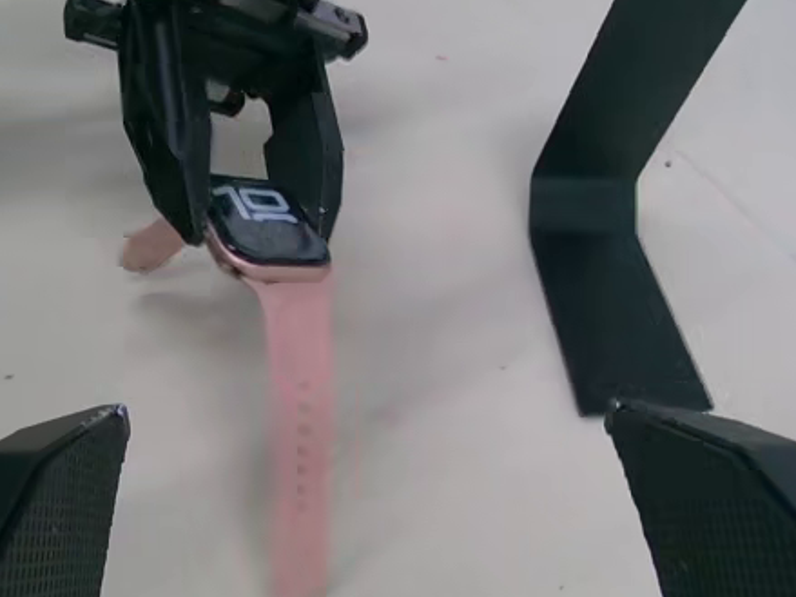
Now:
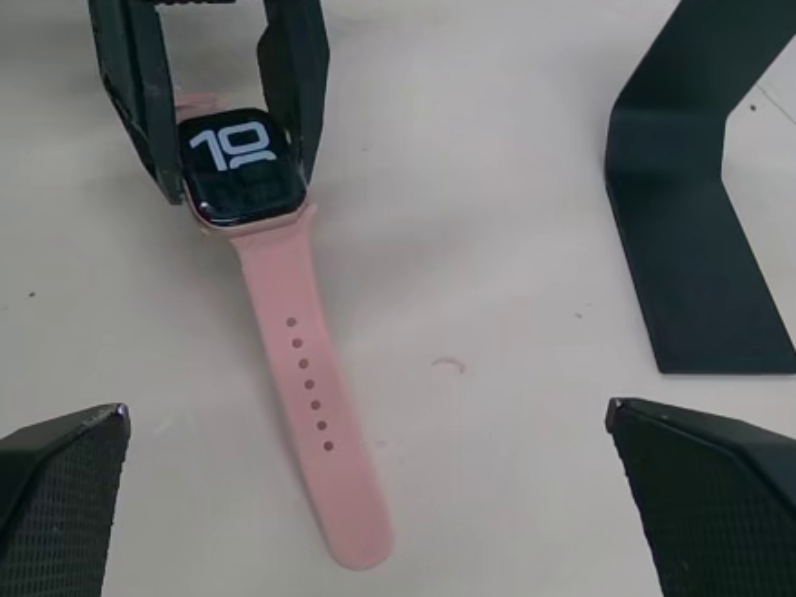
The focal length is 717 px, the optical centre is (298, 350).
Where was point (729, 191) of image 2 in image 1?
[643, 245]
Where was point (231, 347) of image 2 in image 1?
[188, 414]
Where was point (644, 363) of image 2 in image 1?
[566, 407]
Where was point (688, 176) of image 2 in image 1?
[605, 233]
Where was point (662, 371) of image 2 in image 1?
[582, 413]
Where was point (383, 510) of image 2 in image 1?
[324, 555]
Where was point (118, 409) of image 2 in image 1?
on the gripper
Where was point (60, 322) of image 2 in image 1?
[36, 399]
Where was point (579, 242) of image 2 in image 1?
[506, 299]
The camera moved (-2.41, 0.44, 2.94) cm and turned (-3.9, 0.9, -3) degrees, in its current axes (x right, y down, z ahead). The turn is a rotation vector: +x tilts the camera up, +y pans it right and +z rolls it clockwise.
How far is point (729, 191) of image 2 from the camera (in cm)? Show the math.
Match in image 1: (643, 245)
Lens distortion: small
Corrected for the turn = (643, 245) rotated by (3.9, -0.9, 3) degrees = (639, 214)
Parallax in x = 639 - 729 = -90 px
Pixels from centre = 639 - 298 = 341 px
Depth = (focal length × move right - pixels from centre × move ahead) / parallax = (717 × (-2.41) - 341 × 2.94) / (-90) = (-1727.97 - 1002.54) / (-90) = -2730.51 / (-90) = 30.3 cm
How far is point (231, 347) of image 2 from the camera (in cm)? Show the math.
Match in image 1: (188, 414)
Lens distortion: small
Corrected for the turn = (188, 414) rotated by (3.9, -0.9, 3) degrees = (175, 359)
Parallax in x = 175 - 231 = -56 px
Pixels from centre = 175 - 298 = -123 px
Depth = (focal length × move right - pixels from centre × move ahead) / parallax = (717 × (-2.41) - (-123) × 2.94) / (-56) = (-1727.97 - (-361.62)) / (-56) = -1366.35 / (-56) = 24.4 cm
